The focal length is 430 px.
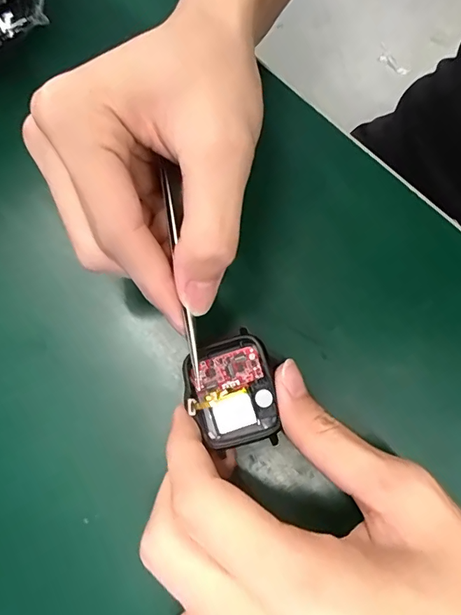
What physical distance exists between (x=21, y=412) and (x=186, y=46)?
0.665 ft

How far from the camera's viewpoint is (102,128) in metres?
0.15

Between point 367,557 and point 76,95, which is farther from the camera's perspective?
point 76,95

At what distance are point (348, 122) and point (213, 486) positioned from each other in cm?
115.3

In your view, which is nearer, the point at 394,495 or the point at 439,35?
the point at 394,495

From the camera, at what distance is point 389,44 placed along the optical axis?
104.6 cm

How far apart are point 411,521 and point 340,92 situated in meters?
1.13

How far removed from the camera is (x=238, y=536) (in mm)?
129

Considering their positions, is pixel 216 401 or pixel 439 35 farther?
pixel 439 35

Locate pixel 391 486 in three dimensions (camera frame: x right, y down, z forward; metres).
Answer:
(0.055, 0.061, 0.148)

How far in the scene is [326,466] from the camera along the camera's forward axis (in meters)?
0.16

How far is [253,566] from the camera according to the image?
4.76 inches

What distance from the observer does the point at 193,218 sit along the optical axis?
0.16 meters

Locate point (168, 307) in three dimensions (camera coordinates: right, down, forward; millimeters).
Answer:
(-25, 0, 176)

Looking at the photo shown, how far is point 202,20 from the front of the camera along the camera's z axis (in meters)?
0.18

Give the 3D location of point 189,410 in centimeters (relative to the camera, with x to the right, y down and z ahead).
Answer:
(-1.7, 4.3, 17.9)

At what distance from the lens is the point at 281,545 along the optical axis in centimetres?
12.5

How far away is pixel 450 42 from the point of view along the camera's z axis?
1073mm

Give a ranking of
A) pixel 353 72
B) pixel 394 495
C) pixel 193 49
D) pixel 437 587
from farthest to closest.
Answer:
pixel 353 72, pixel 193 49, pixel 394 495, pixel 437 587

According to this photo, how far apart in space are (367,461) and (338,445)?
0.038ft

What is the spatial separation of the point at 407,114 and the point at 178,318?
0.38 m

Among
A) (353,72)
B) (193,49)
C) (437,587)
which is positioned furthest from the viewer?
(353,72)

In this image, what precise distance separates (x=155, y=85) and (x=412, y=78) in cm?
116.3
